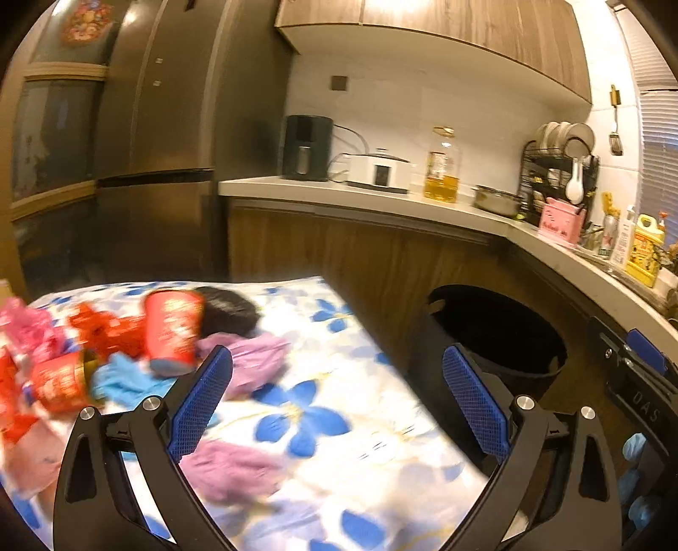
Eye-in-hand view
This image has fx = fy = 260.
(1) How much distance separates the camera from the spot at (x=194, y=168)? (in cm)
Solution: 67.1 centimeters.
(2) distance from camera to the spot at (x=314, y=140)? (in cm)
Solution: 101.8 centimeters.
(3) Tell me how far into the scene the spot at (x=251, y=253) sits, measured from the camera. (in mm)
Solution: 898 millimeters.
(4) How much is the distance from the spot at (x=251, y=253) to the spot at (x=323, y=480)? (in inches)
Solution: 32.7 inches.
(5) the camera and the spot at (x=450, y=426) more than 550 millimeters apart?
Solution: Nope.
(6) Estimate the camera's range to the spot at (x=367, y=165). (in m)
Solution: 0.942 meters.
